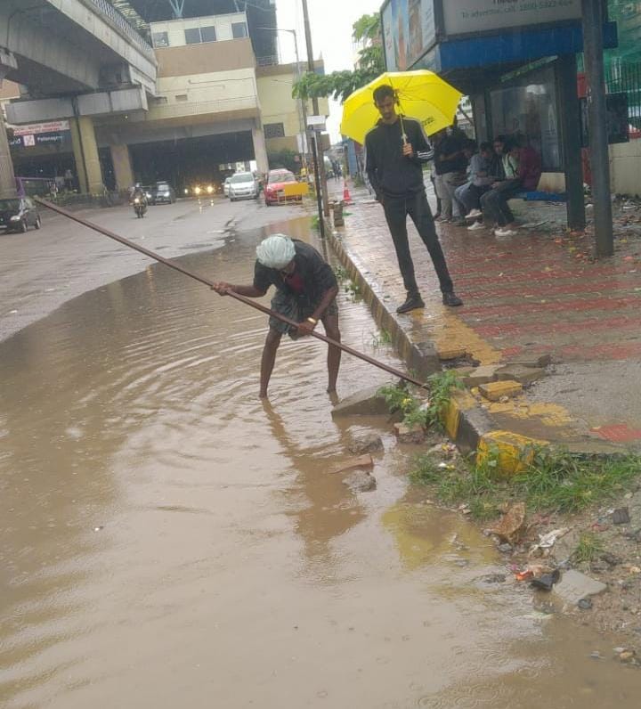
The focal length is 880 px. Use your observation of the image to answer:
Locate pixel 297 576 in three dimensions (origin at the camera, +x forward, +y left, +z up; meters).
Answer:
(3.59, 0.09, -0.90)

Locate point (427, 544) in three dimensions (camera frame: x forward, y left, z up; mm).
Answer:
(3725, -452, -802)

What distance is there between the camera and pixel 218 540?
13.2ft

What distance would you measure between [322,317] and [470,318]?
138cm

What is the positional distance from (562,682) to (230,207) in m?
36.7

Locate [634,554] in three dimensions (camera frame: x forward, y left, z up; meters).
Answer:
(3.20, -1.14, -0.72)

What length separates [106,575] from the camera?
149 inches

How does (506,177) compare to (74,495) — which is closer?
(74,495)

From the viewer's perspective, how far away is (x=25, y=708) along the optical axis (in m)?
2.86

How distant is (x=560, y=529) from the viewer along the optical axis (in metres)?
3.52

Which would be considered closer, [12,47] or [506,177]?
[506,177]

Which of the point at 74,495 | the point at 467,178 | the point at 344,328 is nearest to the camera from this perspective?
the point at 74,495

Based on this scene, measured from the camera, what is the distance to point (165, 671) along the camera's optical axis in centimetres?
297

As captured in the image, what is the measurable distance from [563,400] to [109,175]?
216 ft

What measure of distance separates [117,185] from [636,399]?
2304 inches

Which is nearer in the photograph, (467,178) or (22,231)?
(467,178)

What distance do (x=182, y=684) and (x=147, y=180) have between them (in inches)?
2718

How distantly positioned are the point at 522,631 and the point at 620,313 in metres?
3.88

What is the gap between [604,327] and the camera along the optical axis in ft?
19.7

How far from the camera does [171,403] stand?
21.0 feet

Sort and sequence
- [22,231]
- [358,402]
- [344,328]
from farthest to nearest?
[22,231] → [344,328] → [358,402]

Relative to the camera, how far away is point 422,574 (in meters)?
3.47

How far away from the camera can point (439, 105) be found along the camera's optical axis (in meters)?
8.89
